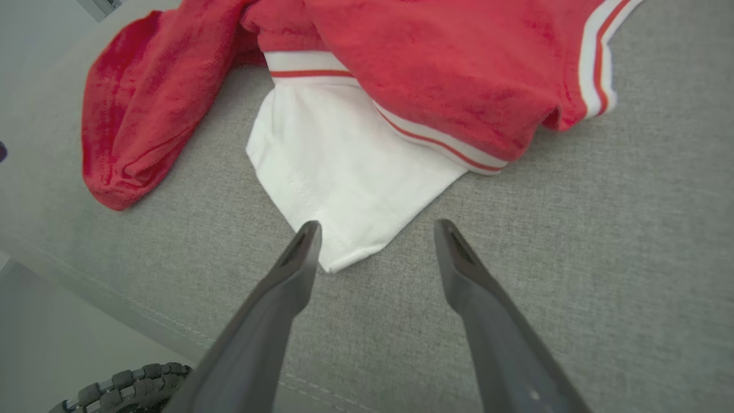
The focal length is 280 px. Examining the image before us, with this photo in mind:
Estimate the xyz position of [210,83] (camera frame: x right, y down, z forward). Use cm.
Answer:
(-9.9, -7.8, 17.9)

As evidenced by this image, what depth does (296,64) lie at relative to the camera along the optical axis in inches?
6.25

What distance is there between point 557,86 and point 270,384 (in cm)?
14.2

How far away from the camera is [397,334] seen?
11.9 centimetres

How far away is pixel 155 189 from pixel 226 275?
0.087m

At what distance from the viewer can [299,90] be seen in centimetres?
15.4

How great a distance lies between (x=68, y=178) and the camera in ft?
0.725

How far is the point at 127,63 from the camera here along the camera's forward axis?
0.194m

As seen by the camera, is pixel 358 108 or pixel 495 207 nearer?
pixel 495 207

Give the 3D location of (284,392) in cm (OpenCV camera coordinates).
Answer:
(-3.7, 8.7, 12.9)

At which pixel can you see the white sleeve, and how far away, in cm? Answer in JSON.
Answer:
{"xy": [338, 172], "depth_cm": 13.8}

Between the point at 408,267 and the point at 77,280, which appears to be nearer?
the point at 408,267

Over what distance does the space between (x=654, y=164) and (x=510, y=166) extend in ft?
0.185

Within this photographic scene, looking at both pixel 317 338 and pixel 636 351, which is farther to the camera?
pixel 317 338

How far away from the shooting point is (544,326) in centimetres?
10.4

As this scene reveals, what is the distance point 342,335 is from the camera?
0.411 feet

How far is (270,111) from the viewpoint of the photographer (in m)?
0.156

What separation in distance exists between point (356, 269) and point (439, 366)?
0.051 meters
